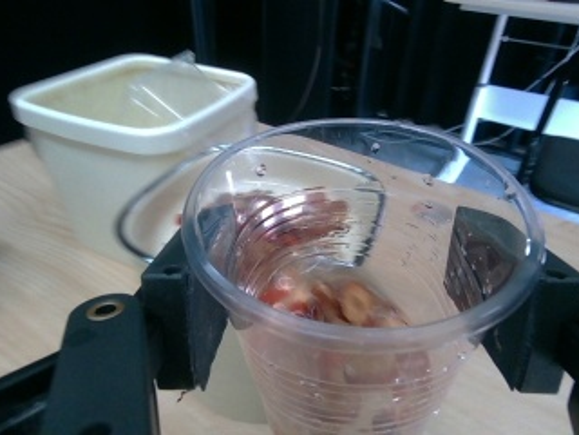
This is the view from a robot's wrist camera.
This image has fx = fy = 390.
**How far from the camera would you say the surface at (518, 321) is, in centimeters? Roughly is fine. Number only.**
8

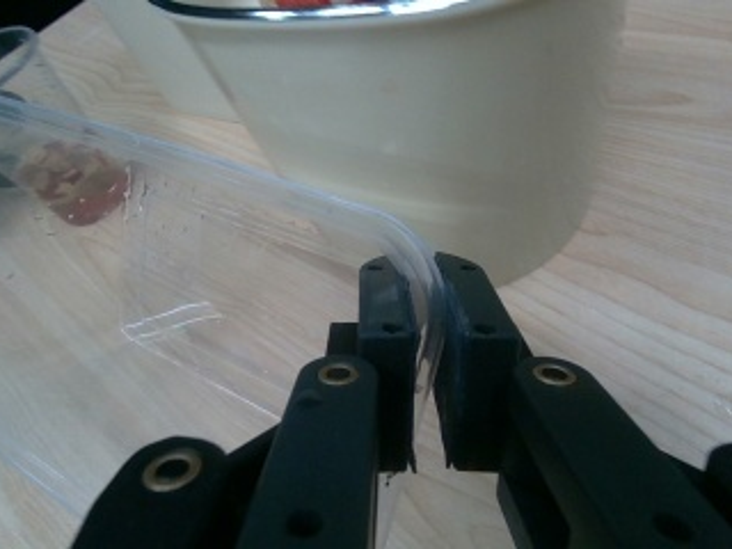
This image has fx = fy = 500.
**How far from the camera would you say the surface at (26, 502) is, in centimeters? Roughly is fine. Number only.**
21

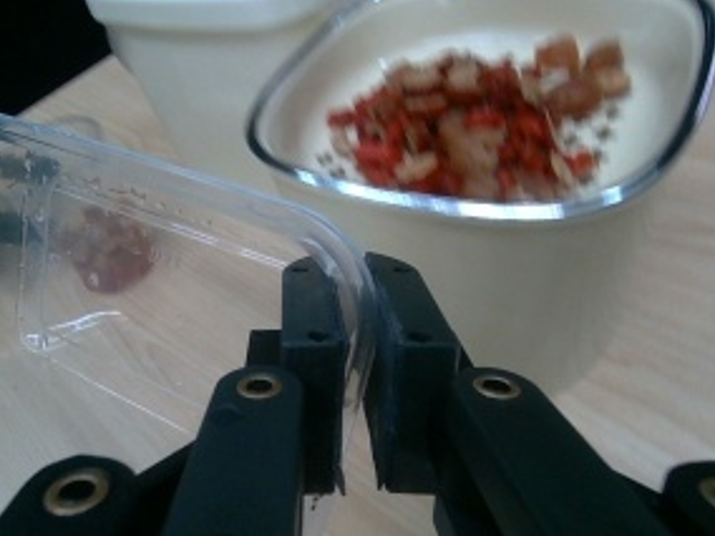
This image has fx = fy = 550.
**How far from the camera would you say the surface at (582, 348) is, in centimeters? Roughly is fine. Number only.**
23

